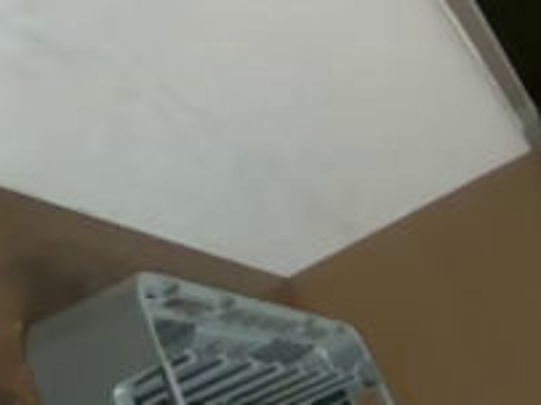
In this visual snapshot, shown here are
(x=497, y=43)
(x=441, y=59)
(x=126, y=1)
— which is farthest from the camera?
(x=497, y=43)

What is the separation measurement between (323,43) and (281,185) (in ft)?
0.81

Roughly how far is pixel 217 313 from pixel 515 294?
1.708 ft

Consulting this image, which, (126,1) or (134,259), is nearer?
(126,1)

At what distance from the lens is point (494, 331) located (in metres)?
1.13

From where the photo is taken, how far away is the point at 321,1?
2.188ft

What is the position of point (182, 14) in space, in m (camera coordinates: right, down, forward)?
(-0.062, -0.131, 0.600)

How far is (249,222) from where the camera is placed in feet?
3.29

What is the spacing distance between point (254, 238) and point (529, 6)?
389 millimetres

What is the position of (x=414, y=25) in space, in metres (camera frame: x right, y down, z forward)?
(0.116, -0.150, 0.767)

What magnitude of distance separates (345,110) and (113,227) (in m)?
0.25

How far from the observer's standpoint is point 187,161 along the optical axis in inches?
31.77

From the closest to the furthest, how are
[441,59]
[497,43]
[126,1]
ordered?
[126,1]
[441,59]
[497,43]

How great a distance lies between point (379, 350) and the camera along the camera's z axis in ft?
3.90

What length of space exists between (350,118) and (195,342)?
277 millimetres

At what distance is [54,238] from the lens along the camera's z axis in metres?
0.73

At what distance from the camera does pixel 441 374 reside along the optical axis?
115.0 cm

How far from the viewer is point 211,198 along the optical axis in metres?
0.91

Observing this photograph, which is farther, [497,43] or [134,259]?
[497,43]

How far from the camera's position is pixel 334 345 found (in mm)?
979

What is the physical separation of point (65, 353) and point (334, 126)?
15.15 inches

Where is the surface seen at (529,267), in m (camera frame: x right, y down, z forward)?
(0.301, 0.078, 1.133)
